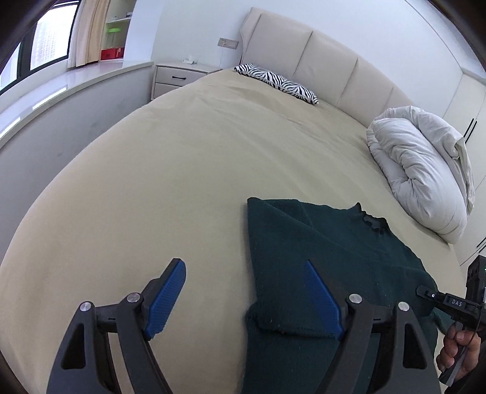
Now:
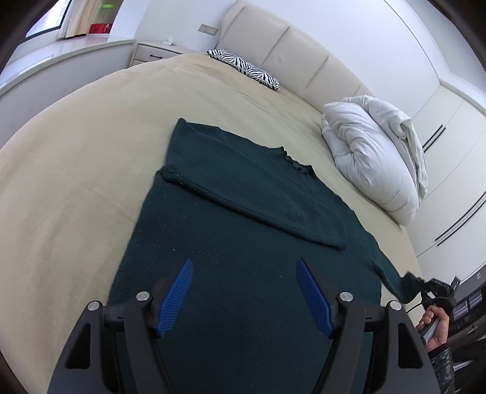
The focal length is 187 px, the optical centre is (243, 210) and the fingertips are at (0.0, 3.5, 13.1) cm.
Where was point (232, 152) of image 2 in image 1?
[321, 242]
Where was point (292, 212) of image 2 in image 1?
[380, 295]
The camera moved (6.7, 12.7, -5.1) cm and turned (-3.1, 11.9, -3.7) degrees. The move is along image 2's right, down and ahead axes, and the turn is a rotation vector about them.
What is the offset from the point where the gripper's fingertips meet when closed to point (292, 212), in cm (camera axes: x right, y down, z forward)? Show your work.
In image 1: (380, 295)
Lens distortion: too large to triangulate
Depth by eye: about 27.8 cm
Right of the camera: about 7.5 cm
Down from the camera: about 0.3 cm
Offset = (right, down, depth) - fingertips = (7.5, 0.3, 27.8) - (0.0, 3.5, 13.1) = (7.5, -3.2, 14.7) cm
Between the fingers? no
